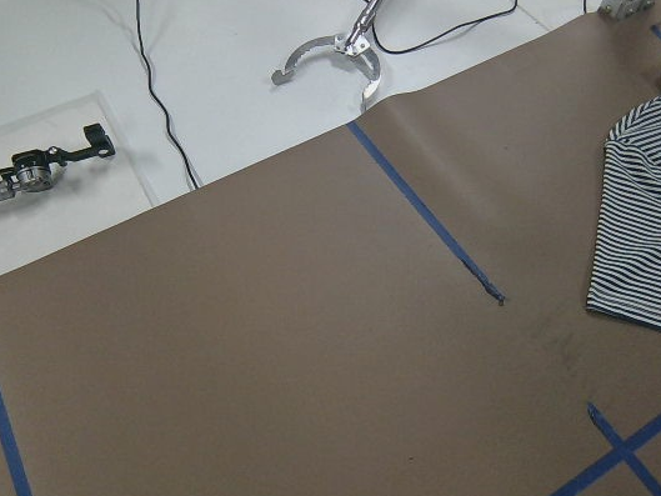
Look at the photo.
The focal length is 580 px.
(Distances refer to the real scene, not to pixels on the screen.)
Query: Work out how far the point at <401, 250> is from the point at <557, 385>.
Result: 7.0 inches
Query: Range to the point at <401, 250>?
Result: 21.3 inches
Query: How far does the camera sit from the point at <244, 422>?
Result: 18.0 inches
Query: depth of the point at <557, 385>
Result: 18.5 inches
Query: I wonder if the point at <293, 13> is further away from the camera than the point at <392, 487>. True or false?
Result: true
Query: Looking at this photo, what's the depth of the point at <169, 471>?
Result: 17.2 inches
